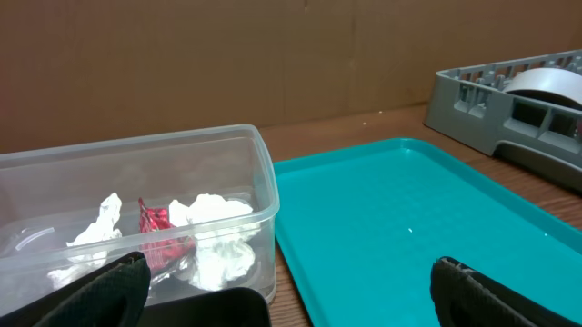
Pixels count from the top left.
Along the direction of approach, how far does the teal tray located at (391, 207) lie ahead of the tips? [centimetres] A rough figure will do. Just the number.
24
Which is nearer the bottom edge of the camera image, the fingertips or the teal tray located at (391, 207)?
the fingertips
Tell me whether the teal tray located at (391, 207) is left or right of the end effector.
right
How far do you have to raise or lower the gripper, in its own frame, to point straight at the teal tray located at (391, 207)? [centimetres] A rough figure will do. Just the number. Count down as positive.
14
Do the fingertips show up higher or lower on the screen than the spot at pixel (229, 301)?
higher
